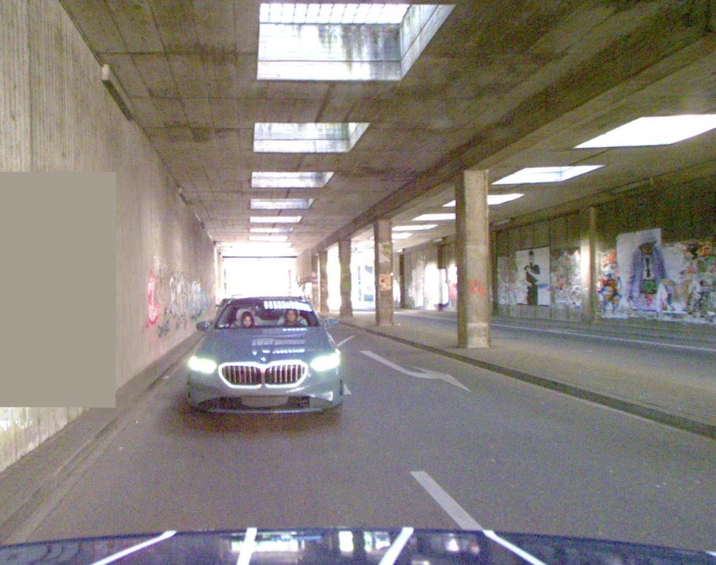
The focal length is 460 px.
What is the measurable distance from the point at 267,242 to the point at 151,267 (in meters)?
20.9

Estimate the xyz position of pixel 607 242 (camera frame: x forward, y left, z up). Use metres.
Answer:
(19.76, -8.74, 1.45)

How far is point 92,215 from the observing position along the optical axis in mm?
5750

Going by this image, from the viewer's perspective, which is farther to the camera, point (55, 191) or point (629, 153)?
point (629, 153)

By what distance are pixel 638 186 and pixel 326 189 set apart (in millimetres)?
10547

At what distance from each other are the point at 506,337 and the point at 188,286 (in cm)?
1071

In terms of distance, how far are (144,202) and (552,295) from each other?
18.9m

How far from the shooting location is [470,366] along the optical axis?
9.84m

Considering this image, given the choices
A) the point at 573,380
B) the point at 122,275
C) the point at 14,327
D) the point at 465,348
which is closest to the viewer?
the point at 14,327

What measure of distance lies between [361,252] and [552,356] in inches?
1237

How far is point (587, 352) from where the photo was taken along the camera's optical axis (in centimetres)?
1279

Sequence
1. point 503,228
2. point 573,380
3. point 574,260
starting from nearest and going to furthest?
point 573,380, point 574,260, point 503,228

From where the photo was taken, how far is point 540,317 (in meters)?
23.7

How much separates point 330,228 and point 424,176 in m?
11.2

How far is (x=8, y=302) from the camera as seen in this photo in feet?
11.4

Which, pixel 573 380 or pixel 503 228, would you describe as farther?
pixel 503 228

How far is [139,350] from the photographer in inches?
321

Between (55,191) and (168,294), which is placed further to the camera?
(168,294)

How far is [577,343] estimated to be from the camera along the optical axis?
15.0m

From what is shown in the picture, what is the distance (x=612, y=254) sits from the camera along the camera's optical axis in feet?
64.1

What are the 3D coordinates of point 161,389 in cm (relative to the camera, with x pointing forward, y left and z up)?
(776, 362, -195)

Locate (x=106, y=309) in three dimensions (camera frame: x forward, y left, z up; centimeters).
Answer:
(618, 377, -40)

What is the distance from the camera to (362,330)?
18.2m
